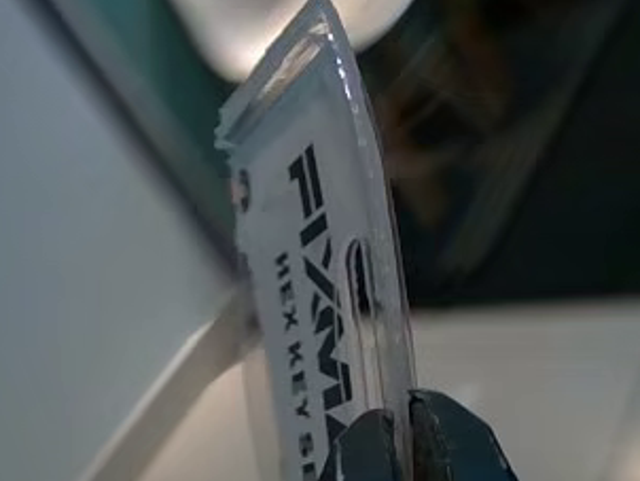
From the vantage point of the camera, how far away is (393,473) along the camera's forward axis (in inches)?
3.40

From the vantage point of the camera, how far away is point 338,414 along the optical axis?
0.148 meters

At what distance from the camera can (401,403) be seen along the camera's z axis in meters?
0.101

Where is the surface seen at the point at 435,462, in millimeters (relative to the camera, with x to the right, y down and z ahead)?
(12, 22, 86)

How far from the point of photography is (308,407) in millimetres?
153

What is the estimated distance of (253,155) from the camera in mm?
169

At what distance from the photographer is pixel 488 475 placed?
0.082 m

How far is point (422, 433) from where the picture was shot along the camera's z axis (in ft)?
0.299

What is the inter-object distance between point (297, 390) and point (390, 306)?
0.042m

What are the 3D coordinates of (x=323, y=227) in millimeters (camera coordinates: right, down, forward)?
(1, -2, 140)

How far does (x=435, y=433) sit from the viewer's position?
0.089 meters

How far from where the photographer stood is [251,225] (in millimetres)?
164

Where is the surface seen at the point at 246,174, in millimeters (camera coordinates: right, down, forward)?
(-15, -13, 174)
